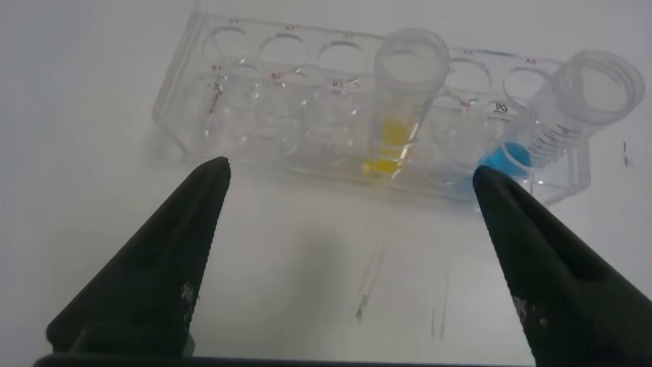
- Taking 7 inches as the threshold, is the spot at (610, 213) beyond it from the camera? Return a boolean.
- true
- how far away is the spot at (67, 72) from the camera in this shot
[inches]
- 11.4 inches from the camera.
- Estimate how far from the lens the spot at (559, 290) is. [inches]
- I'd estimate 2.9 inches.
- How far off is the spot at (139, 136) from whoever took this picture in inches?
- Roughly 10.5 inches from the viewpoint.
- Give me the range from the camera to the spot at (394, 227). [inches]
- Its depth is about 9.3 inches.
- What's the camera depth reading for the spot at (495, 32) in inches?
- 11.4 inches or so.
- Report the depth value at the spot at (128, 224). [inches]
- 9.6 inches, roughly.
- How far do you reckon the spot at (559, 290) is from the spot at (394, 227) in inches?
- Somewhere around 6.4 inches.
